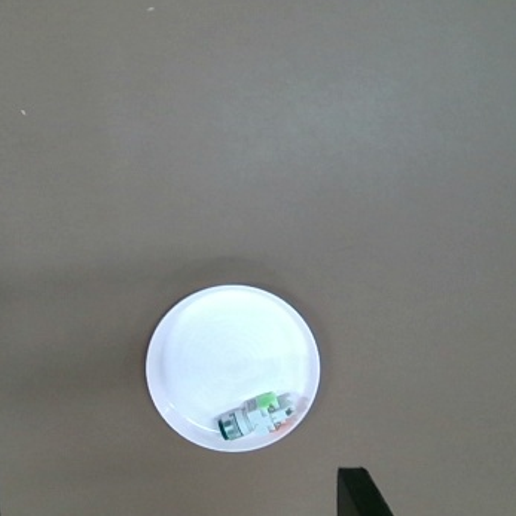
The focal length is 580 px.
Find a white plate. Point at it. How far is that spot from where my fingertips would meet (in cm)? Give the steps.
Where the fingertips would meet: at (167, 481), depth ≈ 16.4 cm
White plate: at (229, 344), depth ≈ 62.4 cm
Forward = object depth - fingertip depth = 62.4 - 16.4 = 46.0 cm
Right of the fingertips ≈ 3.7 cm
Down from the fingertips ≈ 1.9 cm
Straight-line distance = √(forward² + right² + down²) = √(46.0² + 3.7² + 1.9²) = 46.2 cm
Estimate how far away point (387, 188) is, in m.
0.597
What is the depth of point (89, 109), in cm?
59.6
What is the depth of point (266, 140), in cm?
59.4
